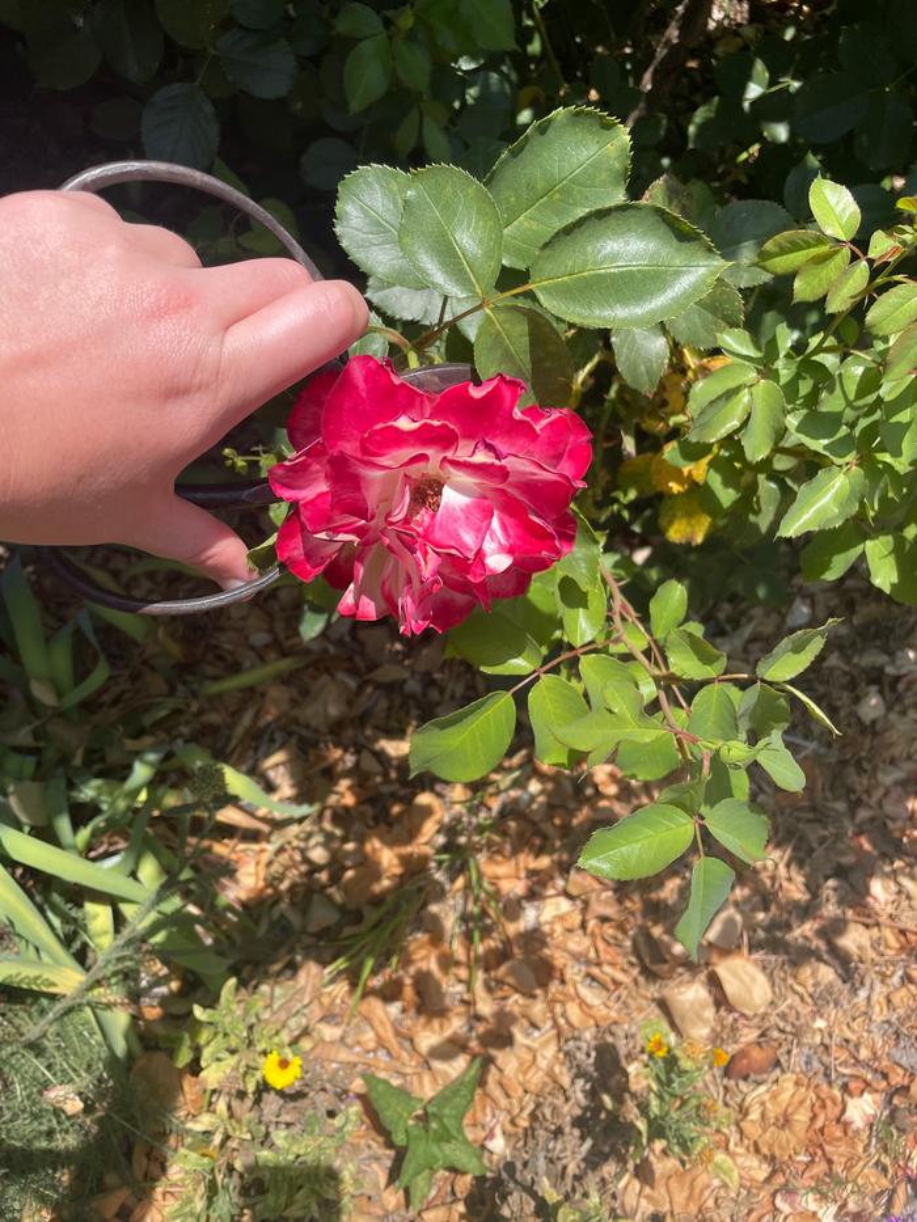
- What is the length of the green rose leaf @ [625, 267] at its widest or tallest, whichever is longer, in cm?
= 6
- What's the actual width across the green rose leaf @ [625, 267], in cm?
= 4
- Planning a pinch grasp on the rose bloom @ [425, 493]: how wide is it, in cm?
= 9
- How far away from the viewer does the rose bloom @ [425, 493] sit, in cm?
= 42
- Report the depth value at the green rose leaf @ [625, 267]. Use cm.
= 43
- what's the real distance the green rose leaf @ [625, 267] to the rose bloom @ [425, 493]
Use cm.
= 9
